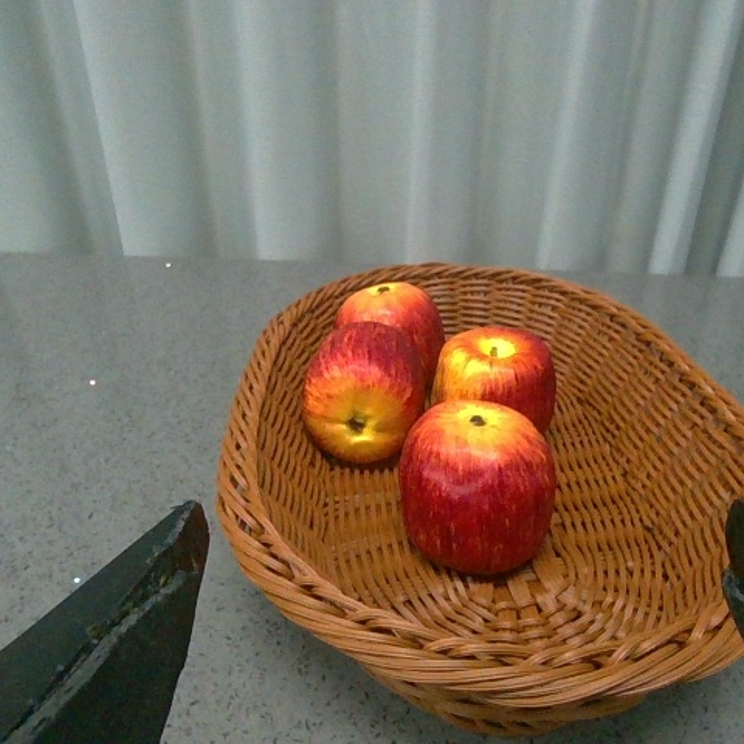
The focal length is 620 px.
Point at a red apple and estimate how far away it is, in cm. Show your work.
Location: (475, 465)
Edge pixels: (477, 402), (477, 574)
Apparent size = 574 − 402 = 172 px
True size ≈ 7.2 cm
Depth = focal length × true size ÷ apparent size = 620 × 7.2 ÷ 172 = 26.0 cm
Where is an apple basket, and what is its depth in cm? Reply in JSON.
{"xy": [616, 616], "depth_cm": 24.8}
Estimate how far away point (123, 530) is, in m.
0.303
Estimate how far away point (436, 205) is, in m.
0.636
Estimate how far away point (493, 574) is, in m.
0.267
